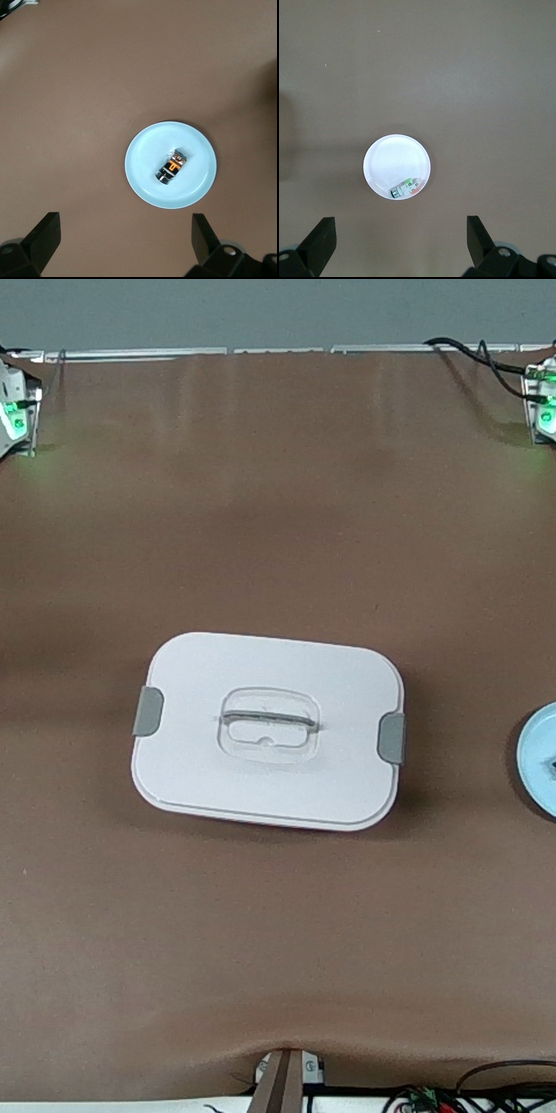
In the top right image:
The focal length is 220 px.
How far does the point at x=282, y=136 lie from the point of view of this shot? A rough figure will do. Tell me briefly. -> 0.61 m, roughly.
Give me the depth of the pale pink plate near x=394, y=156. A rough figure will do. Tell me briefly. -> 0.62 m.
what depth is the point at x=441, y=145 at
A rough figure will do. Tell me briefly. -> It's 0.62 m away.
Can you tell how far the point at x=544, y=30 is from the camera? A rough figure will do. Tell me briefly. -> Roughly 0.59 m.
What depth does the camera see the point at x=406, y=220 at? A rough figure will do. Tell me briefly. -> Estimated at 0.65 m.
